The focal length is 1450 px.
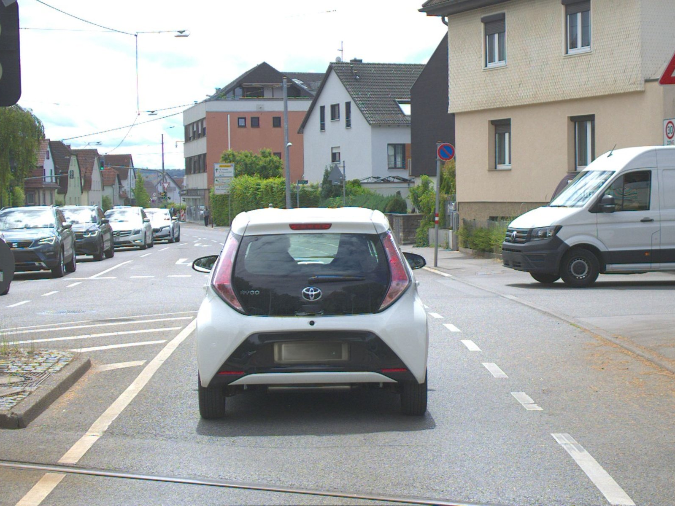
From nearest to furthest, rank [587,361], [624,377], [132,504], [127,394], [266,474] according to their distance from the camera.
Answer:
[132,504]
[266,474]
[127,394]
[624,377]
[587,361]

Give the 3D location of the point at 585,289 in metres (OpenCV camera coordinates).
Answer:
(4.37, 0.64, 25.56)

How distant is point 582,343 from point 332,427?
21.2 feet

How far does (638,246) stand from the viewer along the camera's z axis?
1009 inches

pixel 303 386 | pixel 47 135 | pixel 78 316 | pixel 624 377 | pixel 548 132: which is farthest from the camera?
pixel 47 135

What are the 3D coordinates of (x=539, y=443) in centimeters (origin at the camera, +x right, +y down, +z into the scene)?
(128, 120, 919)

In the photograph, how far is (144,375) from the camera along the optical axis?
12.6 metres

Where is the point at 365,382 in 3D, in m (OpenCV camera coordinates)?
(0.18, 0.84, 9.45)

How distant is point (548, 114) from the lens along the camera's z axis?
3770 centimetres

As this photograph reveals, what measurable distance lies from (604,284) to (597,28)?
11.9m

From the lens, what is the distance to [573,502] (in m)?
7.51

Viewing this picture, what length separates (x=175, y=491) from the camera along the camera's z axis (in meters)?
7.94

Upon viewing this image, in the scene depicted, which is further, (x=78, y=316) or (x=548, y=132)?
(x=548, y=132)

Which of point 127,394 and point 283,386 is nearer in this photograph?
point 283,386

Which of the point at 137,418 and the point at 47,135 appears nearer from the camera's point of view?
the point at 137,418

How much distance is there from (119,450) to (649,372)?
229 inches

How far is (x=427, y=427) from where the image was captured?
9675mm

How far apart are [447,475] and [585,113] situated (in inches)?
1138

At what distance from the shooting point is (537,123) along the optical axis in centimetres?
3812

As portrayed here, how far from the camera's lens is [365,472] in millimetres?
8344

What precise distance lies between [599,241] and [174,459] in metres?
17.6

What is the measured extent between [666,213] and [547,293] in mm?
2730

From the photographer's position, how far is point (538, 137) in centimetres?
3812
